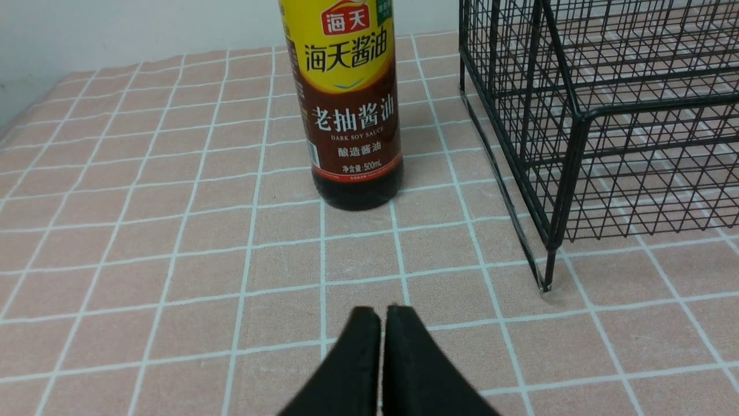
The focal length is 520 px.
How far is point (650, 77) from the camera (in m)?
0.481
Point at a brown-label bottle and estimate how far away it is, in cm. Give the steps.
Location: (351, 116)
Endpoints: (299, 106), (397, 100)
Apparent size = √((397 − 299)² + (106 − 100)²) = 98 px
Actual size ≈ 6.3 cm
Depth = focal length × actual size ÷ apparent size = 520 × 6.3 ÷ 98 = 33.4 cm
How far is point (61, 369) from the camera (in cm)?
29.4
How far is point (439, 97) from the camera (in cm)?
50.3
